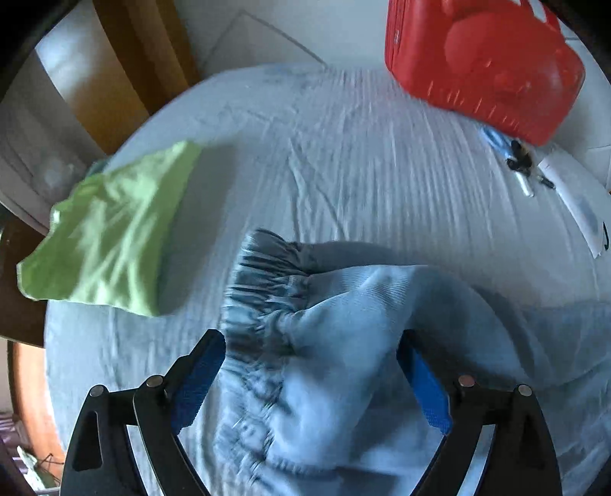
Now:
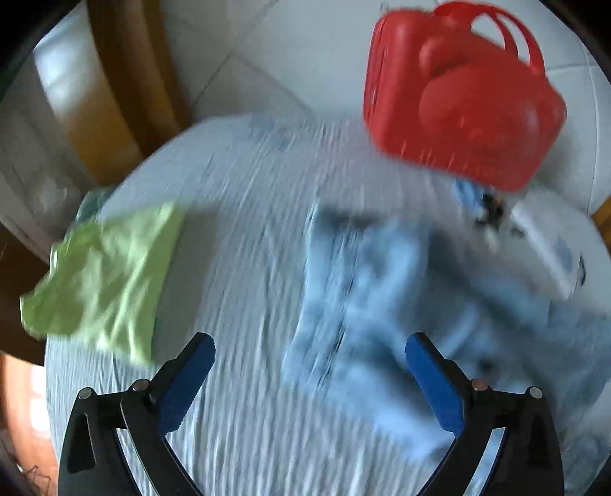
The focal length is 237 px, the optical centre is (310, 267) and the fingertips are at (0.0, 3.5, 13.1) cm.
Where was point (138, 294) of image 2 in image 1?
[143, 231]
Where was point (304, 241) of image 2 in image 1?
[333, 168]
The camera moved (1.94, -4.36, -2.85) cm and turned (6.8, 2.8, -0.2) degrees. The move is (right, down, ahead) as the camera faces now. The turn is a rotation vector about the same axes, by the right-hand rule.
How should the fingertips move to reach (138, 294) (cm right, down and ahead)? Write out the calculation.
Same point in image 1: (143, 231)
Lens distortion: too large to triangulate
Estimated depth ≈ 20.7 cm
Right of the camera ≈ -18.8 cm
Down from the camera ≈ 2.9 cm
Offset = (right, down, depth) - fingertips = (-18.8, 2.9, 20.7) - (0.0, 3.5, 13.1) = (-18.8, -0.6, 7.6) cm
Between the fingers? no
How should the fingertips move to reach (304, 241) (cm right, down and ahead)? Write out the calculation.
Same point in image 1: (333, 168)
Lens distortion: too large to triangulate
Estimated depth ≈ 24.9 cm
Right of the camera = (x - centre x) * depth / focal length = (304 - 310) * 24.9 / 237 = -0.6 cm
Down from the camera = (y - centre y) * depth / focal length = (241 - 267) * 24.9 / 237 = -2.7 cm
Offset = (right, down, depth) - fingertips = (-0.6, -2.7, 24.9) - (0.0, 3.5, 13.1) = (-0.6, -6.2, 11.8) cm
Between the fingers? no
